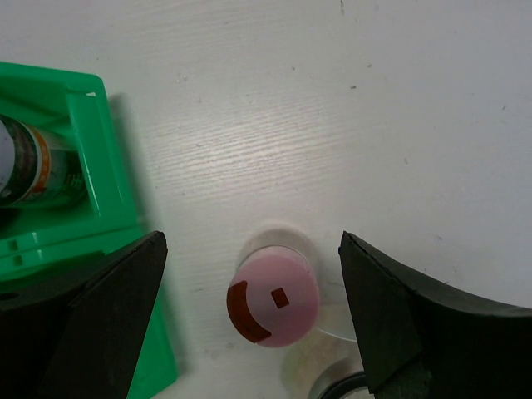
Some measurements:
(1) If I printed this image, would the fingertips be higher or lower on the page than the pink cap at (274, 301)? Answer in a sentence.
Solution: In the image, the fingertips appear higher than the pink cap at (274, 301).
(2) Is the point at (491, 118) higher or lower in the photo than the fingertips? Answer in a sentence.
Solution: The point at (491, 118) is higher in the photo.
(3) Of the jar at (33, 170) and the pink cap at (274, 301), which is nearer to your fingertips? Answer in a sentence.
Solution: Of the jar at (33, 170) and the pink cap at (274, 301), the one with less distance to the fingertips is the pink cap.
